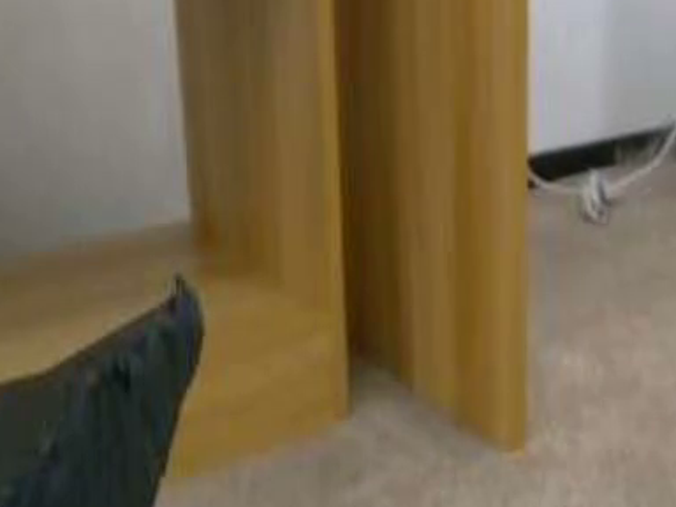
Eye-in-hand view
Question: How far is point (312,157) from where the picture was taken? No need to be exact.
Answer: Approximately 0.74 m

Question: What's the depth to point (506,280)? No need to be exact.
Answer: Approximately 0.67 m

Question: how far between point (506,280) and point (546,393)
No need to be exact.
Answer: Approximately 0.13 m

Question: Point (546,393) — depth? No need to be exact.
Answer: Approximately 0.76 m

